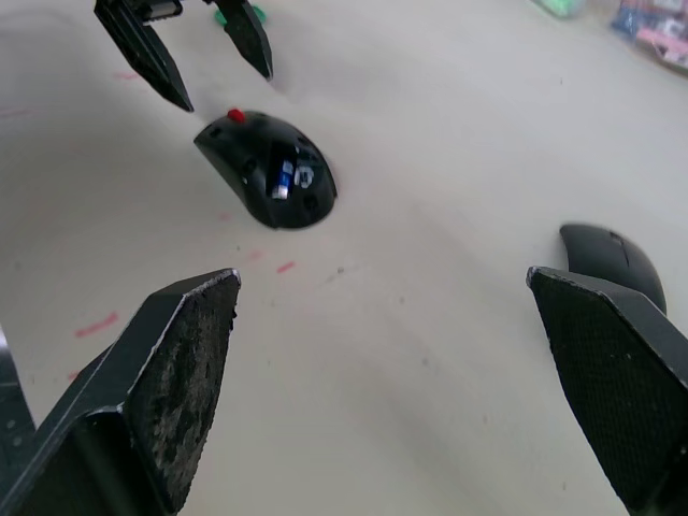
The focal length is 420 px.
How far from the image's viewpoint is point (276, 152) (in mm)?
254

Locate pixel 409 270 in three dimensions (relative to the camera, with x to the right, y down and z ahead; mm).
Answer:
(38, 9, 243)

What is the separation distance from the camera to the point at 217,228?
0.252 m

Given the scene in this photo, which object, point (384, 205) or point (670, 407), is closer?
point (670, 407)

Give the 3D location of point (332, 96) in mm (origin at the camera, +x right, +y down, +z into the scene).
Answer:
(-9, -130, 340)

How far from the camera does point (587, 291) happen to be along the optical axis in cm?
7.7

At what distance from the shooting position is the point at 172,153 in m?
0.287

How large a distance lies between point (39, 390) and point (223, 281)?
0.160 m

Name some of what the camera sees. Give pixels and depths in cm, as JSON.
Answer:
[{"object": "blue battery", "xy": [283, 175], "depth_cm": 24.8}]

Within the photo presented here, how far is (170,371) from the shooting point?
0.065m

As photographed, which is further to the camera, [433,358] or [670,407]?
[433,358]

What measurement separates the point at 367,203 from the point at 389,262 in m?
0.048

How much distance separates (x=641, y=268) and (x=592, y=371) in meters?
0.199

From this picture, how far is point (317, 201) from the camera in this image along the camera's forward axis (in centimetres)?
25.2

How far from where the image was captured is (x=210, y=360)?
3.14 inches

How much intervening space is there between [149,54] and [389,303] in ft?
0.649

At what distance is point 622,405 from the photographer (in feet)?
0.222

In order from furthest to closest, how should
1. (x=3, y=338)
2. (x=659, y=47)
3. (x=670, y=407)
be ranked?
1. (x=659, y=47)
2. (x=3, y=338)
3. (x=670, y=407)
